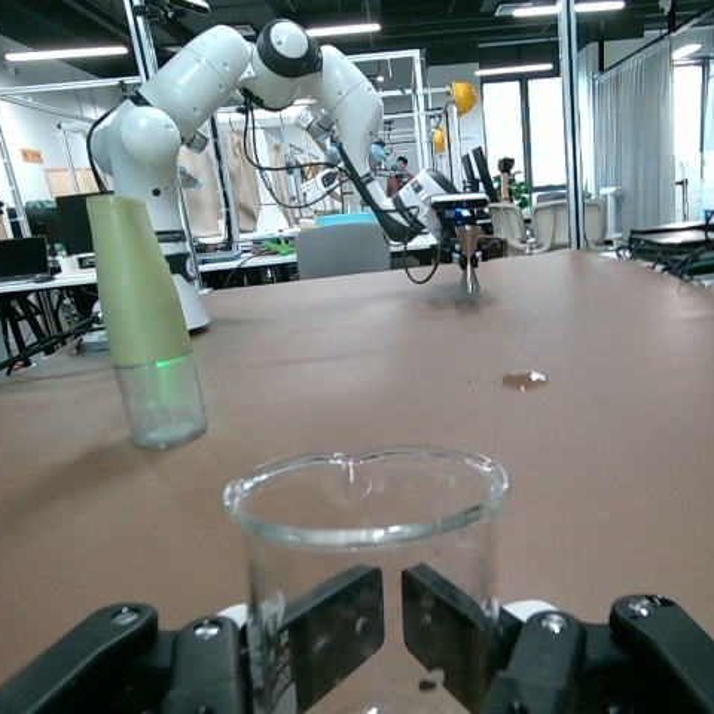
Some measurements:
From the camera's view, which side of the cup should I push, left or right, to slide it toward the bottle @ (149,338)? right
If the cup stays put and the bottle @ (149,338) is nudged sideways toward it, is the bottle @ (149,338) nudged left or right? right
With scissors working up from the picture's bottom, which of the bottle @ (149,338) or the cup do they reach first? the cup
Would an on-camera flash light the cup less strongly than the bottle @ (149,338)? no
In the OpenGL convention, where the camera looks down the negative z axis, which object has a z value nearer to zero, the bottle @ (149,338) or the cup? the cup
